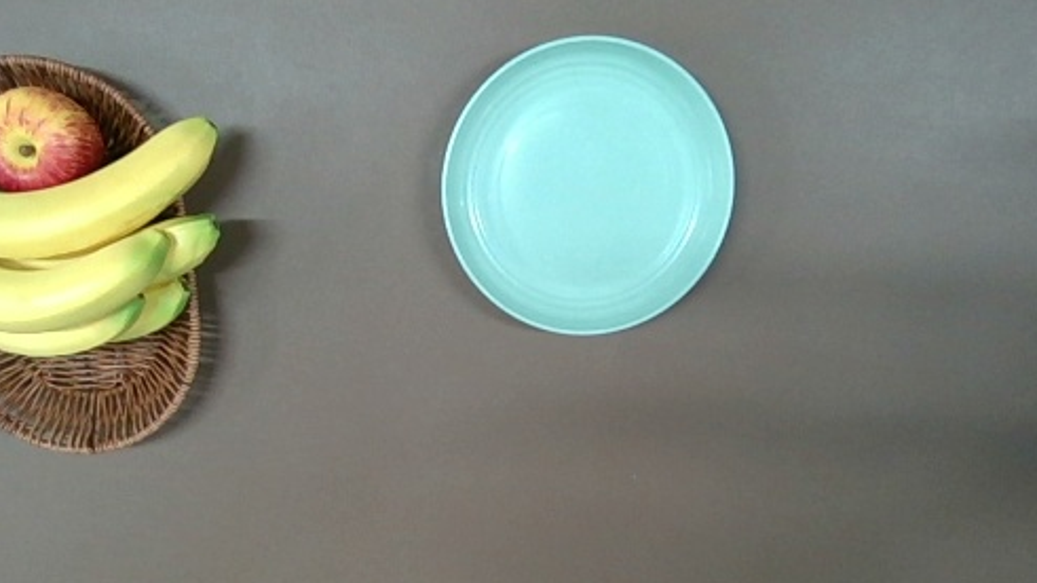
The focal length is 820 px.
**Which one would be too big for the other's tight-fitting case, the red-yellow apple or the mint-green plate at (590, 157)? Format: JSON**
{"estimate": "the mint-green plate"}

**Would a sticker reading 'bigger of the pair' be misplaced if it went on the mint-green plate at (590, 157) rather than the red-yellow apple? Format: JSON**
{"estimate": "no"}

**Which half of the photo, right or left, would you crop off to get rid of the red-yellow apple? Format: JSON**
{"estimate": "left"}

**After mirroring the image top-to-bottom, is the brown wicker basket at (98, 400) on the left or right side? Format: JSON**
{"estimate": "left"}

